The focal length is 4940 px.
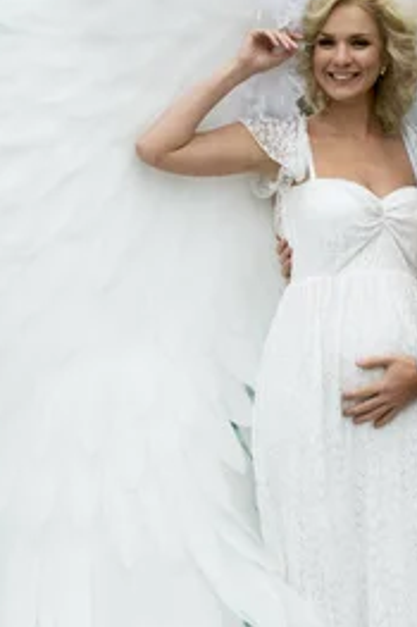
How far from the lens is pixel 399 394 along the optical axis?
10219 millimetres

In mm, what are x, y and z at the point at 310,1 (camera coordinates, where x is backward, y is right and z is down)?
(-10597, 220, -671)

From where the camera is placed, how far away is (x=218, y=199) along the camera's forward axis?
11.0 metres

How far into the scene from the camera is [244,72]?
1066 centimetres

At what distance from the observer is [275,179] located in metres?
11.0

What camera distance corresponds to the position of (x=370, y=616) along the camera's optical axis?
10247 mm

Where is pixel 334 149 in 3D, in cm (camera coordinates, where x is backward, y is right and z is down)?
(-1065, 27, -36)

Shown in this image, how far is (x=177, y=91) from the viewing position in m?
11.0

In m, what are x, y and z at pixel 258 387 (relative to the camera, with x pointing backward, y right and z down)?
(-10.58, 0.11, 0.16)

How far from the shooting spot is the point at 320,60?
10509 millimetres

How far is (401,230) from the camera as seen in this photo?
413 inches

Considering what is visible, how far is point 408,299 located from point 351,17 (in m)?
0.61

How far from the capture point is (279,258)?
431 inches
